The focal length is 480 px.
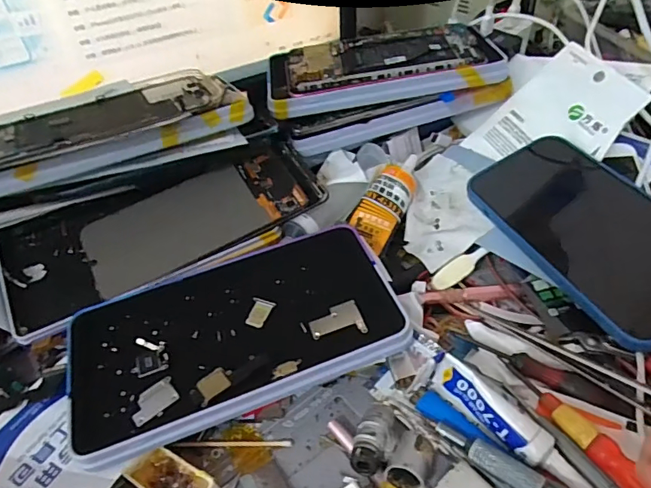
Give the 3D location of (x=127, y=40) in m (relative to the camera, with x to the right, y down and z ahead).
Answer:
(-0.152, -0.156, 0.368)

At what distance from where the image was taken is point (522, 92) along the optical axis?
382 mm

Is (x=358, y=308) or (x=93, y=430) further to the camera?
(x=358, y=308)

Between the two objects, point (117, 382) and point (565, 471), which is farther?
point (117, 382)

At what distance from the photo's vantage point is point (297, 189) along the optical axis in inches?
13.71

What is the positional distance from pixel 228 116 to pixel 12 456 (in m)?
0.237

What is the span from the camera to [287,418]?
0.273 meters

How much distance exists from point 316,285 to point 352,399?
72 mm

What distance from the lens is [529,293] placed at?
0.991ft

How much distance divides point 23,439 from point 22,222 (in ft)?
0.526

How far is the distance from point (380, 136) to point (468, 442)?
0.249m

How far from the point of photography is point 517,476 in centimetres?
21.9

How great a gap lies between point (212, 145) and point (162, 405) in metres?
0.179

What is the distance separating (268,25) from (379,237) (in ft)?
0.718

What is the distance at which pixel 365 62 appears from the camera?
389mm

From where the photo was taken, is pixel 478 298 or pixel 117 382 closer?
pixel 117 382

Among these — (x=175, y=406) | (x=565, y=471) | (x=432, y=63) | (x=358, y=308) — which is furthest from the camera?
(x=432, y=63)

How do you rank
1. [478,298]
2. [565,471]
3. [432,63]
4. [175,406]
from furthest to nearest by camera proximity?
[432,63]
[478,298]
[175,406]
[565,471]

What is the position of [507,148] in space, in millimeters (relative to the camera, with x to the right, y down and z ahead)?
(143, -75, 376)

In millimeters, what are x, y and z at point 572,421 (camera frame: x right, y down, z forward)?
(124, 89, 236)

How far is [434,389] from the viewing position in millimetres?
268

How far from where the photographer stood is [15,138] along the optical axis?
307 millimetres

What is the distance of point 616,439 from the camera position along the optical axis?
23.1 centimetres
